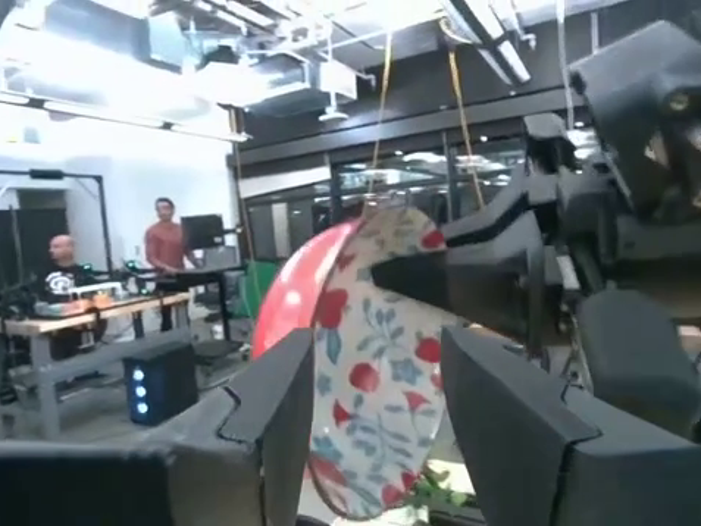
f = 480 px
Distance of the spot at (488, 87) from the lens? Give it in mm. 4508 mm.
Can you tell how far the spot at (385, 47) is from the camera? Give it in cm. 458.1 cm.
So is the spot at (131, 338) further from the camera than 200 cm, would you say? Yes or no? Yes.
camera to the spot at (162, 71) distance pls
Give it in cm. 404.2 cm.
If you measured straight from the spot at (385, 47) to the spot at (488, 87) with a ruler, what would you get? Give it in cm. 104.8 cm.
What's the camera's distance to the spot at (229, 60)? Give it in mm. 4141 mm.
